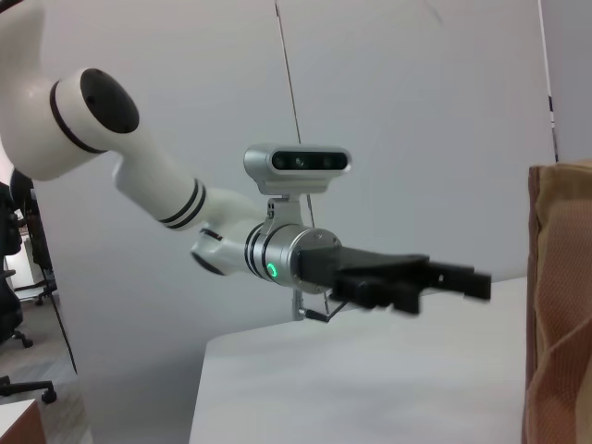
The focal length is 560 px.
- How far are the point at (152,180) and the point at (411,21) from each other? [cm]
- Approx. 52.4 centimeters
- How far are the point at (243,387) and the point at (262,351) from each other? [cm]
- Approx. 11.0 centimeters
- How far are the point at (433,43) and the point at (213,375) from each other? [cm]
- Approx. 58.3 centimeters
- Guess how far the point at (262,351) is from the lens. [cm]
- Approx. 74.6 centimeters
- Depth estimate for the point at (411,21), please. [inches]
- Approx. 33.7 inches
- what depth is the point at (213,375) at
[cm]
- Approx. 69.3 centimeters
